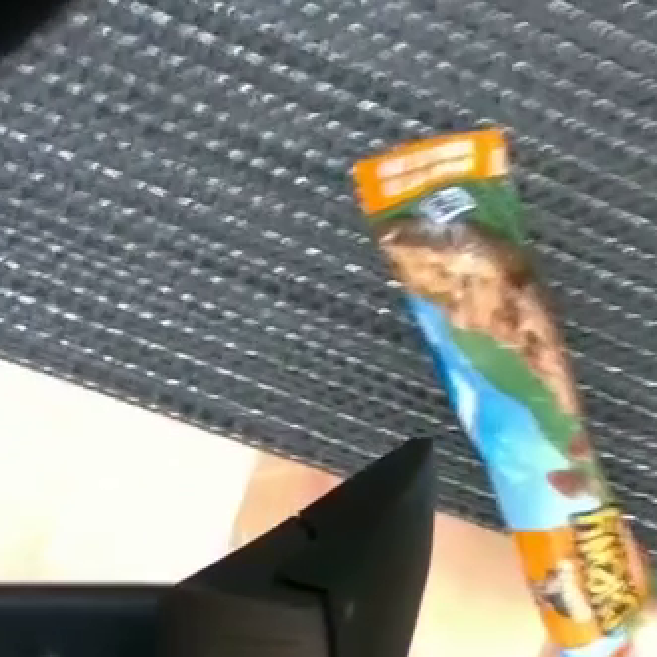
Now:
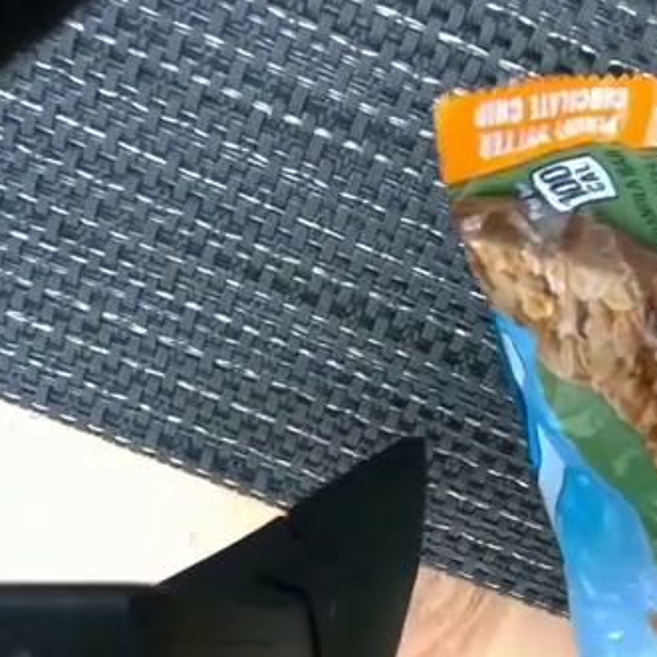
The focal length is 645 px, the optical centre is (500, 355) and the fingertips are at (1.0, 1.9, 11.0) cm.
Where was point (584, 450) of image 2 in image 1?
[486, 376]
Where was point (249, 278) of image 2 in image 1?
[229, 275]
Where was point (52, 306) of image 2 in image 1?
[79, 299]
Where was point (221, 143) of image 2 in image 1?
[206, 179]
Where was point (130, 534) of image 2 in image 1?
[142, 477]
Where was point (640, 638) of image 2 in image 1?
[544, 495]
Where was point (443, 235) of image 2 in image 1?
[368, 241]
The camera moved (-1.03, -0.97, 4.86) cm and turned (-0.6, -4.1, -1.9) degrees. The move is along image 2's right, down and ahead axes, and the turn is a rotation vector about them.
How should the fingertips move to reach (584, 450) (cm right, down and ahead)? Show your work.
Match in image 1: (486, 376)
Lens distortion: small
Corrected for the turn = (486, 376) rotated by (0.6, 4.1, 1.9) degrees = (532, 370)
Parallax in y = 370 − 450 = -80 px
Pixels from centre = 370 − 355 = 15 px
Depth = (focal length × move down − pixels from centre × move ahead) ÷ parallax = (645 × (-0.97) − 15 × 4.86) ÷ (-80) = (-625.65 − 72.9) ÷ (-80) = -698.55 ÷ (-80) = 8.7 cm
Right of the camera = (x − centre x) × depth ÷ focal length = (584 − 500) × 8.7 ÷ 645 = 1.1 cm
Down from the camera = (y − centre y) × depth ÷ focal length = (450 − 355) × 8.7 ÷ 645 = 1.3 cm
Offset = (right, down, depth) − fingertips = (1.1, 1.3, 8.7) − (1.0, 1.9, 11.0) = (0.1, -0.6, -2.3) cm
Between the fingers? maybe
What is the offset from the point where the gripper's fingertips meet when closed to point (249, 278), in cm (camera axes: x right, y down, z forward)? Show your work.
Match in image 1: (229, 275)
Lens distortion: small
Corrected for the turn = (229, 275) rotated by (0.6, 4.1, 1.9) degrees = (284, 262)
Parallax in x = 284 − 249 = 35 px
Pixels from centre = 284 − 500 = -216 px
Depth = (focal length × move right − pixels from centre × move ahead) ÷ parallax = (645 × (-1.03) − (-216) × 4.86) ÷ 35 = (-664.35 − (-1049.76)) ÷ 35 = 385.41 ÷ 35 = 11.0 cm
Right of the camera = (x − centre x) × depth ÷ focal length = (249 − 500) × 11.0 ÷ 645 = -4.3 cm
Down from the camera = (y − centre y) × depth ÷ focal length = (278 − 355) × 11.0 ÷ 645 = -1.3 cm
Offset = (right, down, depth) − fingertips = (-4.3, -1.3, 11.0) − (1.0, 1.9, 11.0) = (-5.3, -3.2, 0.0) cm
Between the fingers? no
